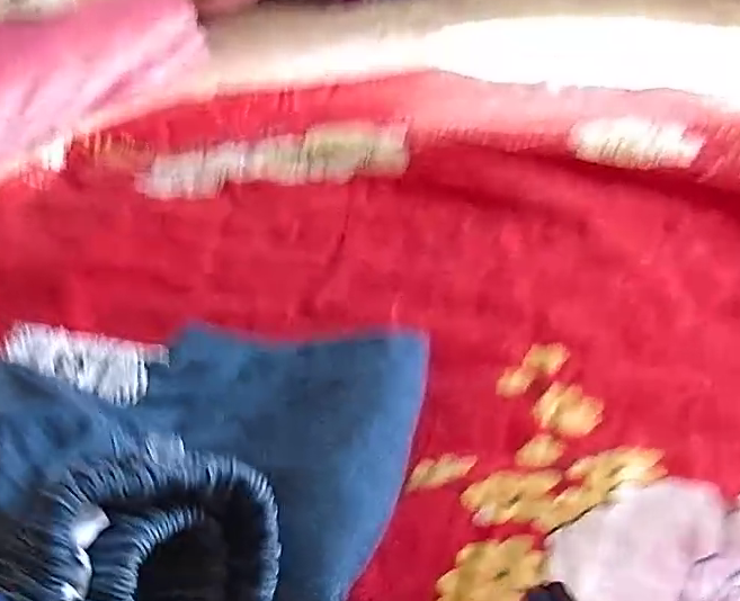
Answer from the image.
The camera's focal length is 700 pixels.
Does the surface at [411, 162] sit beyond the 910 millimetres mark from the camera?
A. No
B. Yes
A.
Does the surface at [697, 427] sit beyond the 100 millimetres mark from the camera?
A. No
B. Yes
B.
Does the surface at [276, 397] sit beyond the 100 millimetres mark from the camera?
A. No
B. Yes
B.
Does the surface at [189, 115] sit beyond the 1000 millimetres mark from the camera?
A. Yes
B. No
B.
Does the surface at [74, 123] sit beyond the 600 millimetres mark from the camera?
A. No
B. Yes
B.
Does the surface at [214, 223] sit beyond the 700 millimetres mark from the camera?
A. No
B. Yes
A.
